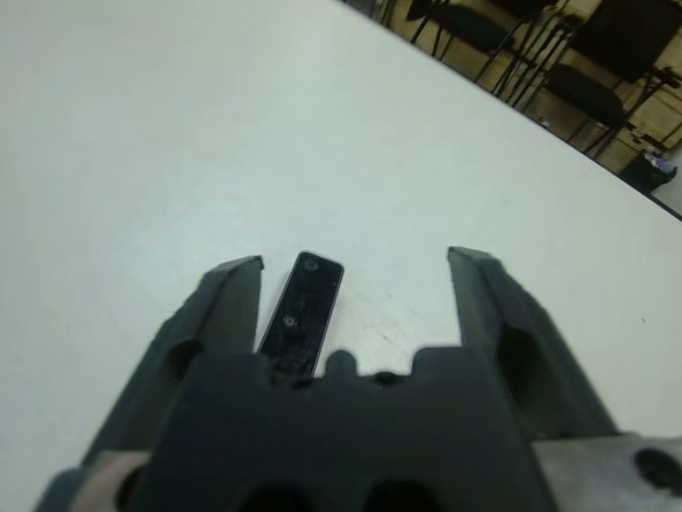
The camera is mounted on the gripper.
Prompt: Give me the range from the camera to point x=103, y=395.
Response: 136 mm

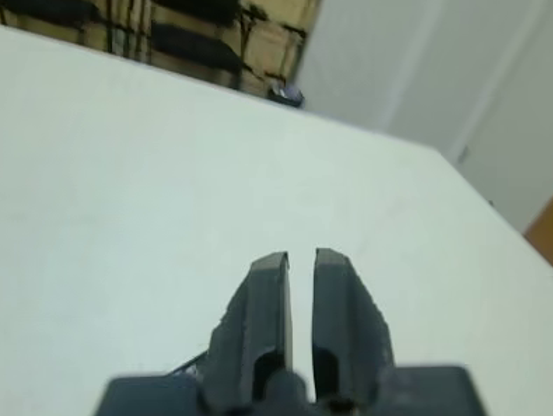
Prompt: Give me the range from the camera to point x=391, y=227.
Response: 424 mm

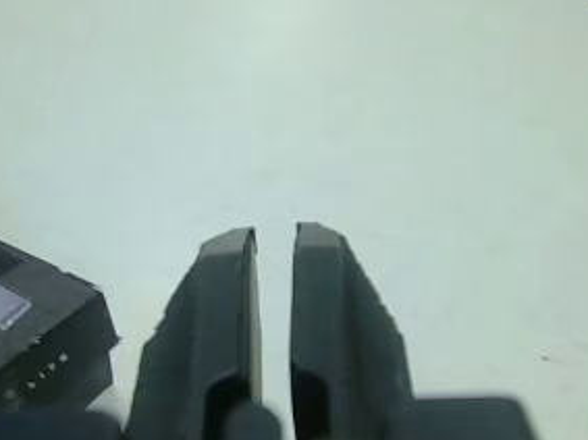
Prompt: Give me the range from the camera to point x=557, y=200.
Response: 335 mm

